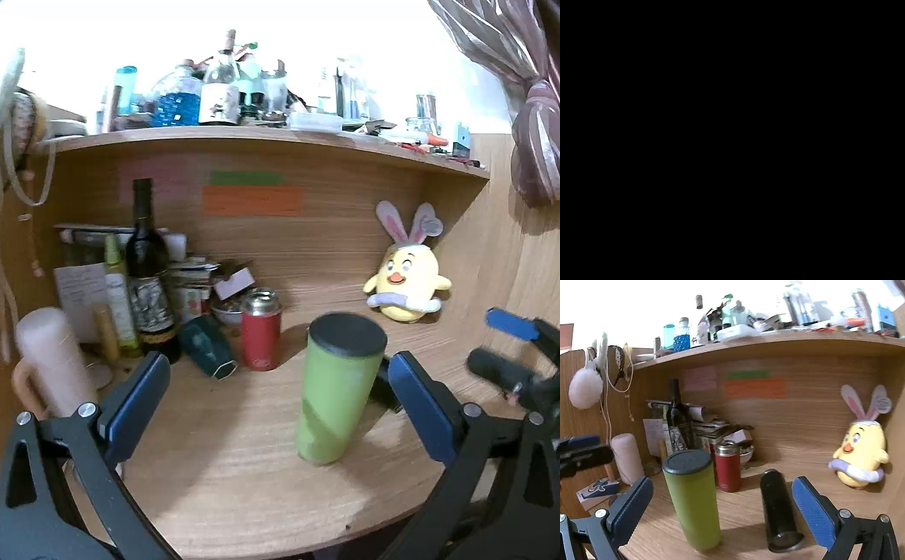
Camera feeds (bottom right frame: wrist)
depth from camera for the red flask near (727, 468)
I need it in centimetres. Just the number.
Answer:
38.1
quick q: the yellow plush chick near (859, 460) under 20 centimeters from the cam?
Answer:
no
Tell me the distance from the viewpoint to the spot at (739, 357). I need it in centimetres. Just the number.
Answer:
46.3
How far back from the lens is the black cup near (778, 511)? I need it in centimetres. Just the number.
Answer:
24.8
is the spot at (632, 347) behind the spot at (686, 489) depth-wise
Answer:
yes
